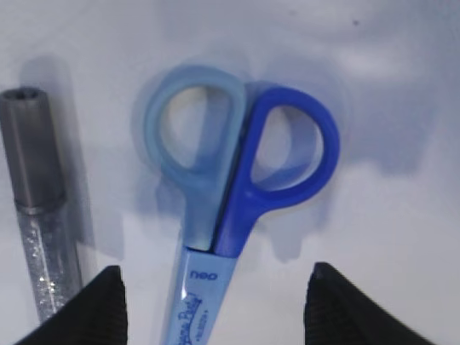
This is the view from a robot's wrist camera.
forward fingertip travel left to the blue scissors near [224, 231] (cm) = 1
